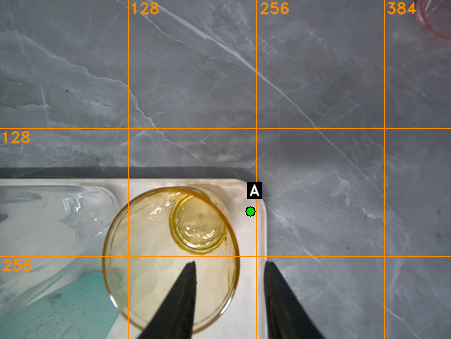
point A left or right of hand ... Right.
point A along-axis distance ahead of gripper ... 3.8 inches.
